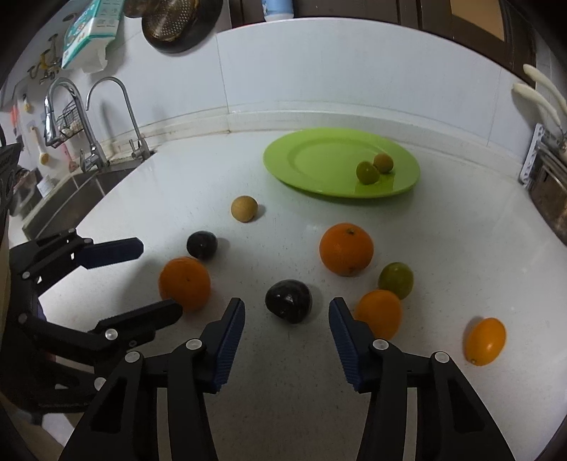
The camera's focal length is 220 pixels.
the dark round fruit @ 289,300 or the glossy green plate @ 319,156 in front: The dark round fruit
camera range to the point at 382,288: 13.9cm
estimated 3D distance, the dark round fruit @ 289,300 to the glossy green plate @ 319,156: 23.6cm
lens-to-point at 459,238 distance: 17.9cm
farther from viewpoint the point at 311,73 vs the point at 178,217: The point at 311,73
the point at 100,217 farther than the point at 270,215 by: 4.3cm
